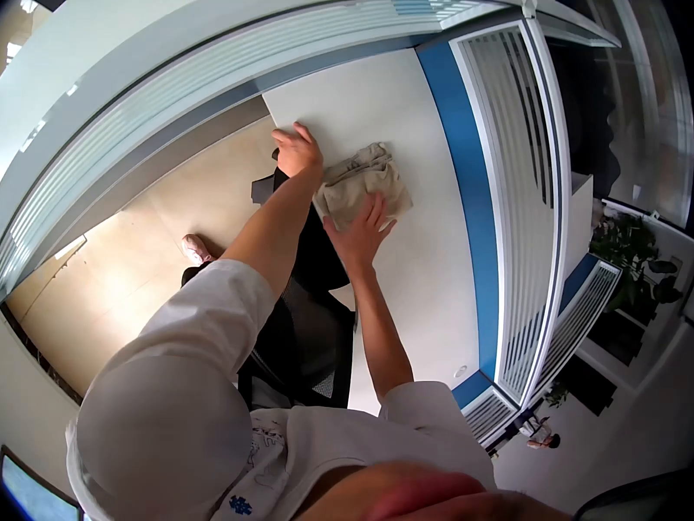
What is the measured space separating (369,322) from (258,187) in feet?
1.742

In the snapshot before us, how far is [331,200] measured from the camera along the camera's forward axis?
0.580 meters

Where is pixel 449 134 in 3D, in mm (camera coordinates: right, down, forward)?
(280, -338, 632)

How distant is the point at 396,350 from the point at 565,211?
0.456m

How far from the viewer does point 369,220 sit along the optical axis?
0.574 meters

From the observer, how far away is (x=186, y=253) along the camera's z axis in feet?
3.874

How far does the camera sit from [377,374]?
480 mm

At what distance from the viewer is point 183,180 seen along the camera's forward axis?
40.16 inches

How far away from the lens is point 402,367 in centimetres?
47.4

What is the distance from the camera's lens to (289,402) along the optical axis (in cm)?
56.8

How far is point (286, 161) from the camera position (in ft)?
1.692

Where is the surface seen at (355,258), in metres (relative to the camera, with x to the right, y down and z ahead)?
(0.018, -0.004, 0.547)

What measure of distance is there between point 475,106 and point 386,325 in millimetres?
527

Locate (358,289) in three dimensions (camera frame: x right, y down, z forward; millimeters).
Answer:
(23, 57, 526)

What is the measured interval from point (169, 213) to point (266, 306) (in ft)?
3.945

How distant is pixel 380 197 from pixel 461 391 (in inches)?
41.81

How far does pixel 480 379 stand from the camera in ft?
3.811
